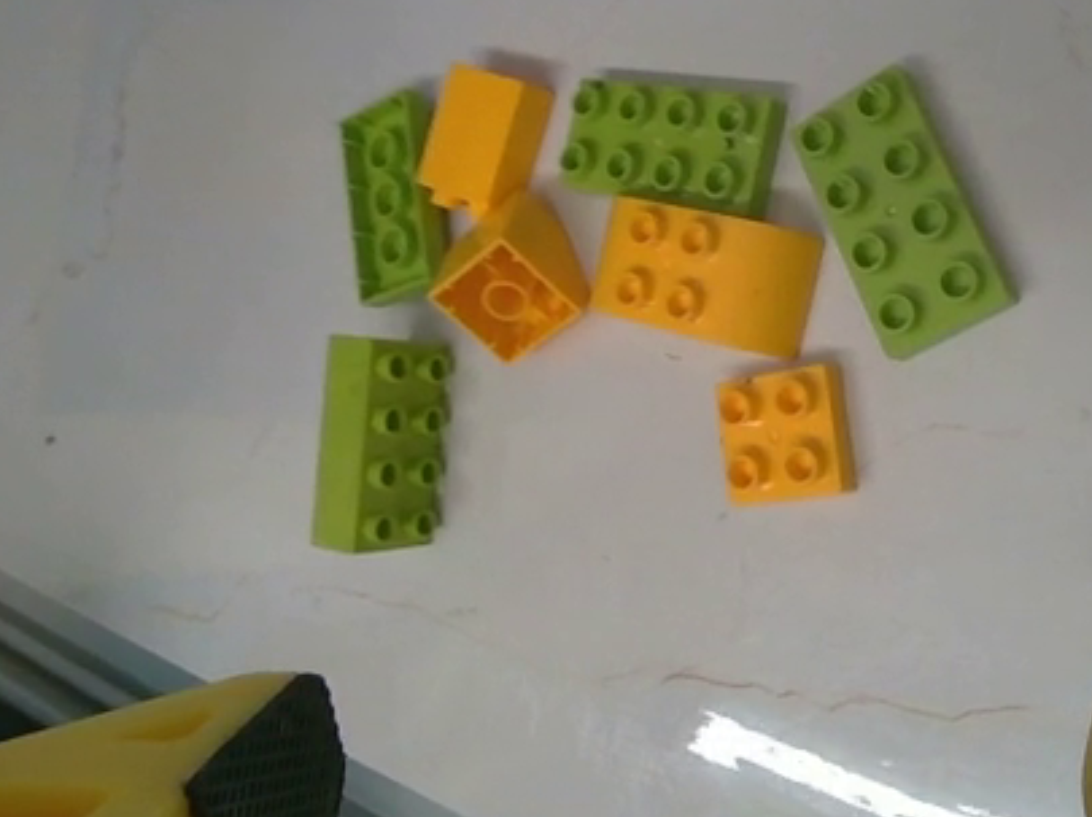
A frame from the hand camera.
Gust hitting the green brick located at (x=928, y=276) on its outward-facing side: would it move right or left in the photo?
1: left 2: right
1
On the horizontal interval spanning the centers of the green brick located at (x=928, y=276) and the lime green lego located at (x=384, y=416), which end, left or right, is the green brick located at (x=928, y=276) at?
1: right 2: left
1
